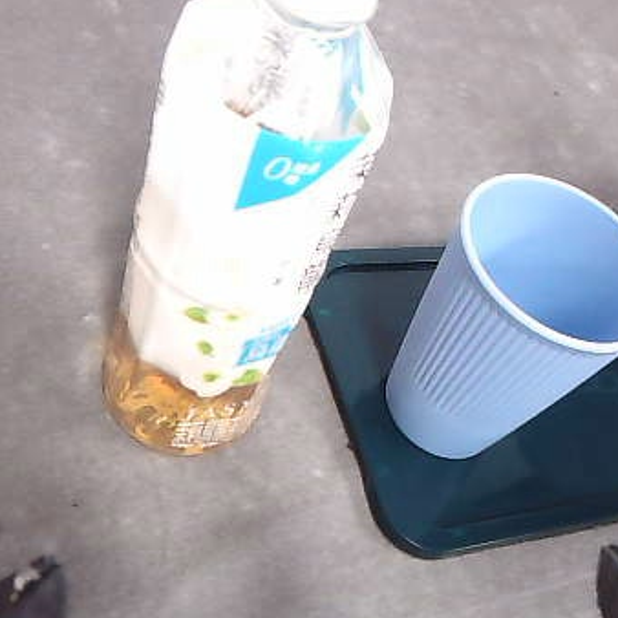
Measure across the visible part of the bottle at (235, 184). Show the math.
Real span ≈ 5.8 cm
Opposite edges: (146, 167), (349, 208)
Span in pixels = sqrt((349 - 146)^2 + (208 - 167)^2) = 207 px
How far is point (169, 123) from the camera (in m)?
0.217
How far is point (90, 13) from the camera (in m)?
0.463
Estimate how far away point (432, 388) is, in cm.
33.6
